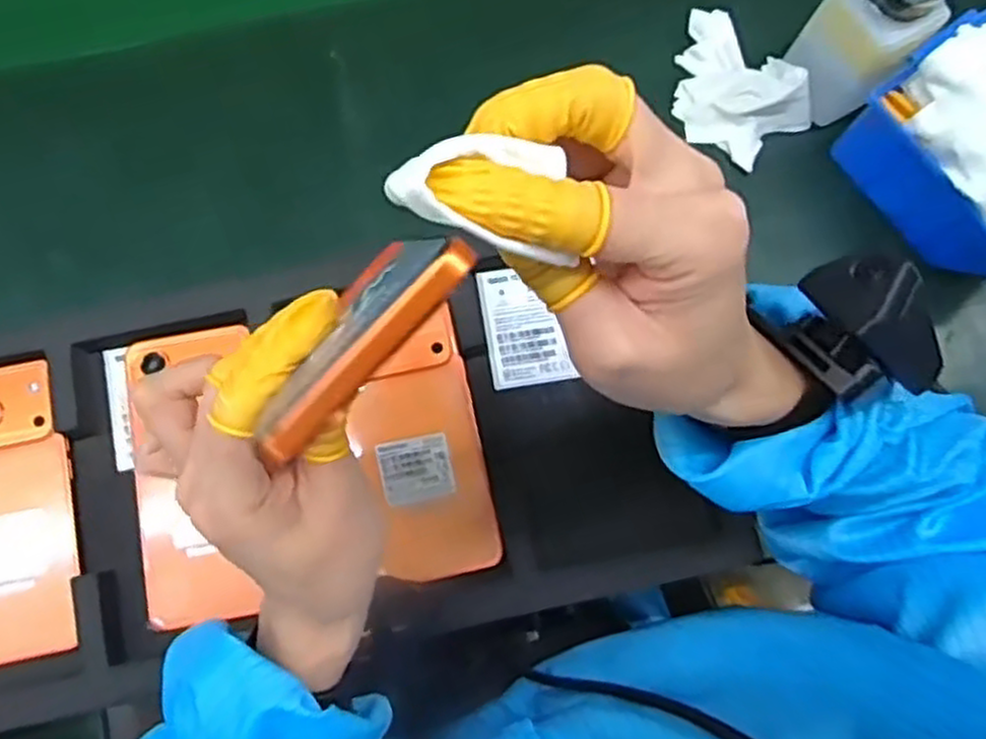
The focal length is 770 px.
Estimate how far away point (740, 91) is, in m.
0.468
